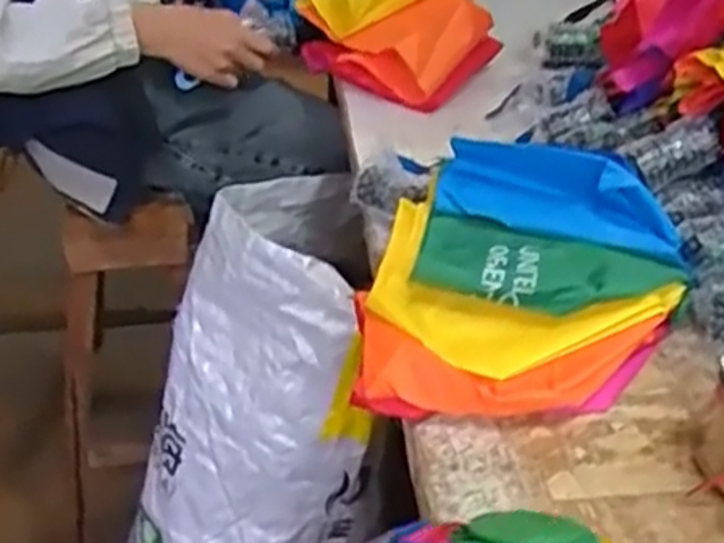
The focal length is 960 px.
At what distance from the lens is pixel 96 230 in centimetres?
113.5

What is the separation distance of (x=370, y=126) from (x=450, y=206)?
39.5 centimetres

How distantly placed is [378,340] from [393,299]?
53mm

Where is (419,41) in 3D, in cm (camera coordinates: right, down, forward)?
(6.3, -25.3, 105.6)

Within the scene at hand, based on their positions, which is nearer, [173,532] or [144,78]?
[173,532]

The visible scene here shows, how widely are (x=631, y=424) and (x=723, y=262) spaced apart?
0.170 m

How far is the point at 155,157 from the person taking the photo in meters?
1.139

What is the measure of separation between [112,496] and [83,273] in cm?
39.7

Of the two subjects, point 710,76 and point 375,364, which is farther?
point 710,76

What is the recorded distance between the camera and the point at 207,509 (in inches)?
37.39

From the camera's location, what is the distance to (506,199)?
782 mm

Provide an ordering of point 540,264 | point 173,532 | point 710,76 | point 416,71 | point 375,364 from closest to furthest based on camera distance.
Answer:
point 375,364 → point 540,264 → point 710,76 → point 173,532 → point 416,71

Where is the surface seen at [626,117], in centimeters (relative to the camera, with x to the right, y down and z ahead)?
(25.0, -14.6, 90.2)

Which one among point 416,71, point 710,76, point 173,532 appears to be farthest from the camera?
point 416,71

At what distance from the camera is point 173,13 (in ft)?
3.607

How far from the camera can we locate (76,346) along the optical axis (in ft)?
4.143

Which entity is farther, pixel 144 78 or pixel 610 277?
pixel 144 78

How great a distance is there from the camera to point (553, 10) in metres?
1.667

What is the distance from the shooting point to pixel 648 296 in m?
0.700

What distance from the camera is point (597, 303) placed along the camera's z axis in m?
0.686

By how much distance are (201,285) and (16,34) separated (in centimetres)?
31.8

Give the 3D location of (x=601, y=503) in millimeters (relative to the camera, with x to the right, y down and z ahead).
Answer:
(154, 149, 608)

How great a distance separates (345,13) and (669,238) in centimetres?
54.8
